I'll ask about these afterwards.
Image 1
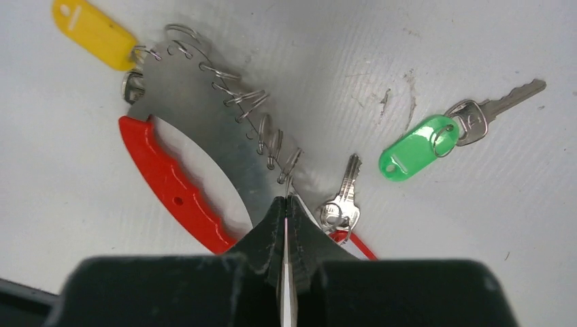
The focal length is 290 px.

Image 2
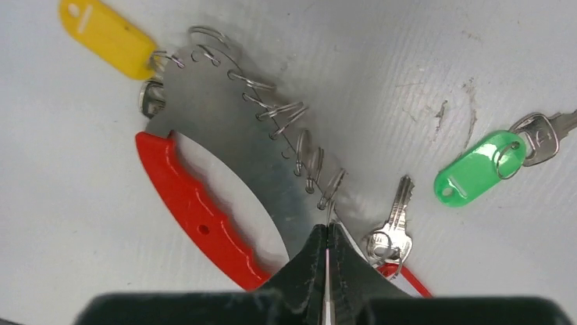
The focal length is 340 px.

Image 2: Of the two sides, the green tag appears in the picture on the right.
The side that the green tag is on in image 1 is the right.
